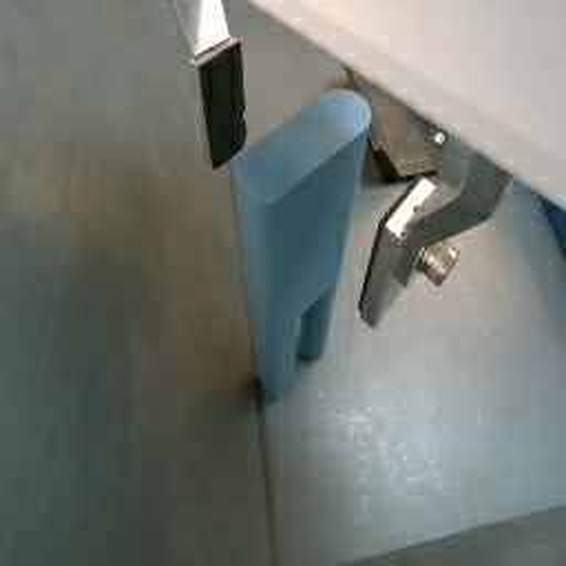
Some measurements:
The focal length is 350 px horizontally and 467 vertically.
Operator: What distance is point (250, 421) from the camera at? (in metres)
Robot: 0.214 metres
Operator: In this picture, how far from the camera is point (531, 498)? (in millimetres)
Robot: 206 millimetres
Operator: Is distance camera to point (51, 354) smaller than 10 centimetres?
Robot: no
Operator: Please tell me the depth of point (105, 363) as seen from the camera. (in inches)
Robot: 6.5 inches
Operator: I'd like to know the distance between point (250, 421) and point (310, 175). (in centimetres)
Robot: 13.9 centimetres
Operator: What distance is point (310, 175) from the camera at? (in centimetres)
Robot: 11.3 centimetres
